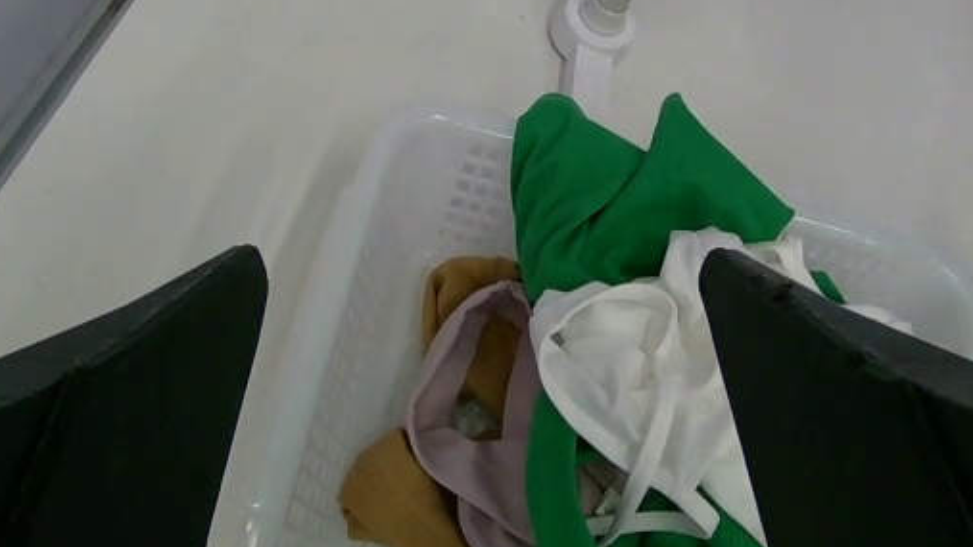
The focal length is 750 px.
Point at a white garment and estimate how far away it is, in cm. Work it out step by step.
Location: (626, 361)
Edges: (671, 235), (678, 529)
Apparent span = sqrt((678 - 671)^2 + (529 - 235)^2) = 294 px
Physical span: about 12.3 cm
Depth = focal length * physical span / apparent span = 750 * 12.3 / 294 = 31.4 cm
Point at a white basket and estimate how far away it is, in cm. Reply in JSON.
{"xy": [427, 198], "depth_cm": 41.2}
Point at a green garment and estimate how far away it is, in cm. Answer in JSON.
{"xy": [601, 202], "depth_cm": 36.2}
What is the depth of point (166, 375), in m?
0.11
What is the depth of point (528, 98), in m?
0.53
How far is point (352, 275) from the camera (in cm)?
33.3
